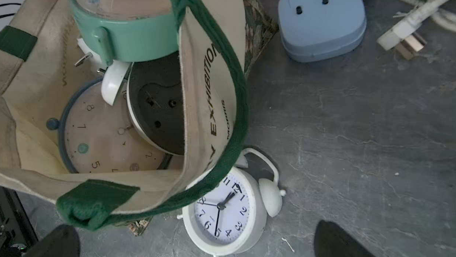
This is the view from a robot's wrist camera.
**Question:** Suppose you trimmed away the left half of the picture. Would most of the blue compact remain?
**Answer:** Yes.

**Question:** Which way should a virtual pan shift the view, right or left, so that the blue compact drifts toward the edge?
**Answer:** Left.

